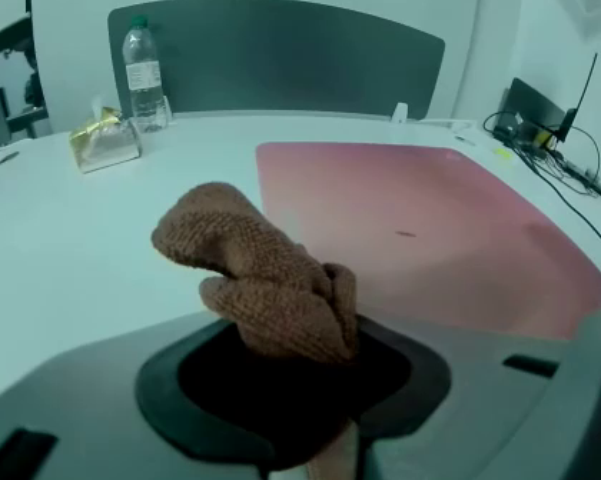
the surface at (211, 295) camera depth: 0.064 m.
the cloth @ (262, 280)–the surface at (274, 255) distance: 0.009 m.
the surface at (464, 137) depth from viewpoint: 0.522 m.
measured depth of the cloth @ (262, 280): 0.065 m.
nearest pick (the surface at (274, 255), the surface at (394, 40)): The surface at (274, 255).
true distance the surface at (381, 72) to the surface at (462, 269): 0.490 m.
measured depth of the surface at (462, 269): 0.172 m.
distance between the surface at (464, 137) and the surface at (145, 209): 0.788 m.
